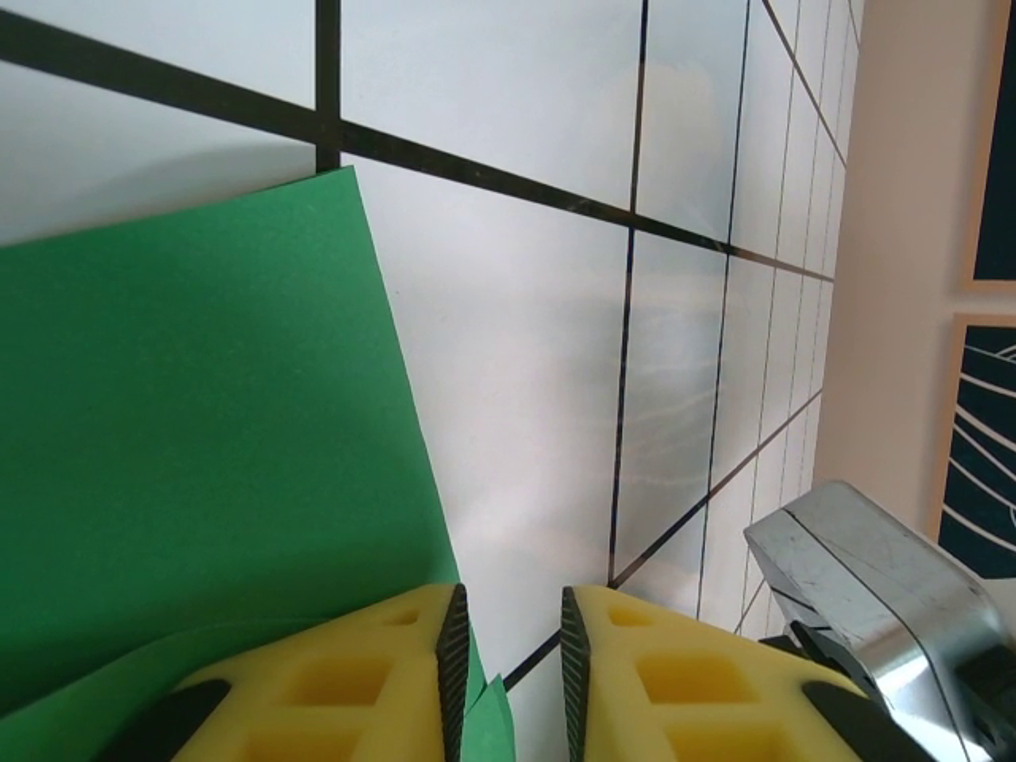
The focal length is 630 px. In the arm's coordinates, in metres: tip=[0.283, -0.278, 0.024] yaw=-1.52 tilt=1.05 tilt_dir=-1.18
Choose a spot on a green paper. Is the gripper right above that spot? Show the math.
Green paper: pixel (213, 464)
Going straight down, the gripper lands at: (431, 586)
Offset right in the image: about -0.037 m
Offset up in the image: about 0.030 m
Image right, in the arm's axes = (cos(yaw), sin(yaw)) = (cos(-1.52), sin(-1.52)) = (0.051, -0.999)
Image up, in the arm's axes = (-sin(yaw), cos(yaw)) = (0.999, 0.051)
Move = offset right * image right + offset up * image up = -0.037 * (0.051, -0.999) + 0.030 * (0.999, 0.051) = (0.028, 0.038) m
Goal = tip + move = (0.283, -0.278) + (0.028, 0.038) = (0.311, -0.240) m
Distance to move = sqrt(0.028^2 + 0.038^2) = 0.047 m
Lined up (within 0.02 m)? 0.047 >= 0.02, so no
